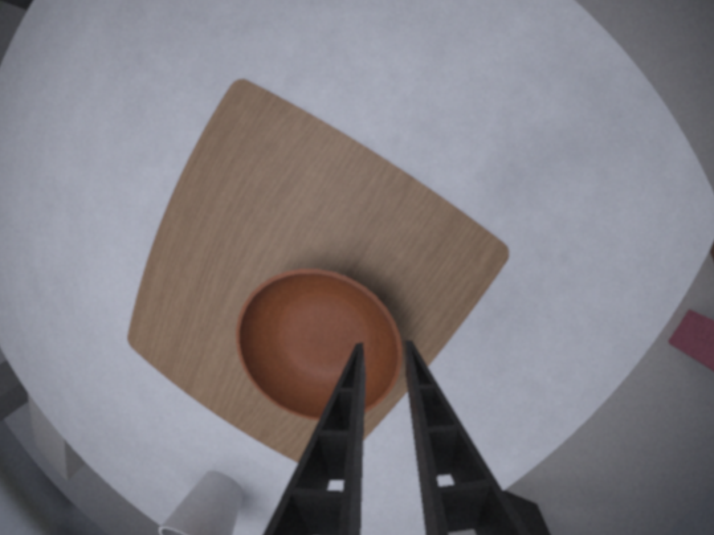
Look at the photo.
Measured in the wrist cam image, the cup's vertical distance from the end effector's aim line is 26.6 cm down.
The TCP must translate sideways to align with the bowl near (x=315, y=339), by 5.4 cm to the left.
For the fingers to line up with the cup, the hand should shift 19.3 cm to the left.
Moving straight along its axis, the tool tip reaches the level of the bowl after 13.4 cm.
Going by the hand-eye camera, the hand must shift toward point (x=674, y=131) up.
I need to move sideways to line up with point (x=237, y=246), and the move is 11.9 cm to the left.
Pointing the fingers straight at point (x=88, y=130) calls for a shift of 33.4 cm to the left and 14.8 cm up.
